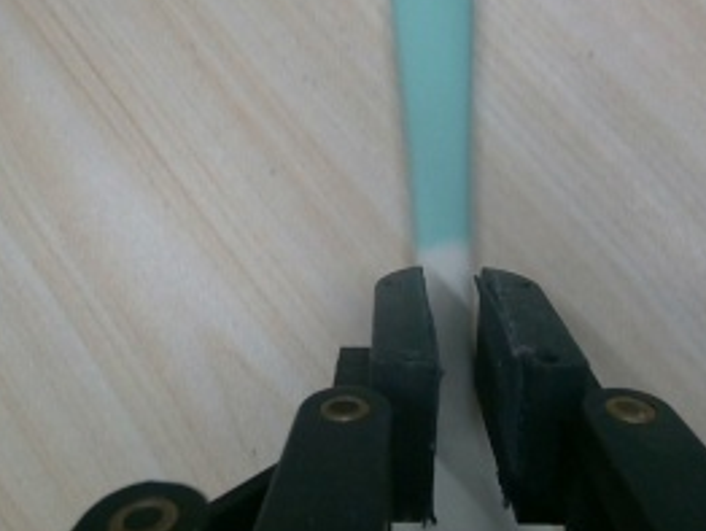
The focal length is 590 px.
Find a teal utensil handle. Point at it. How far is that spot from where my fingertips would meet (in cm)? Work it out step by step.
Where the fingertips would meet: pixel (446, 325), depth ~ 11.2 cm
Teal utensil handle: pixel (437, 214), depth ~ 11.8 cm
Ahead = object depth - fingertip depth = 11.8 - 11.2 = 0.6 cm
Right of the fingertips ~ -0.1 cm
Down from the fingertips ~ -2.2 cm
Straight-line distance = sqrt(ahead**2 + right**2 + down**2) = sqrt(0.6**2 + (-0.1)**2 + (-2.2)**2) = 2.3 cm
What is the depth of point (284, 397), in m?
0.115
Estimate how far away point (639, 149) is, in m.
0.117
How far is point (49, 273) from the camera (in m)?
0.123
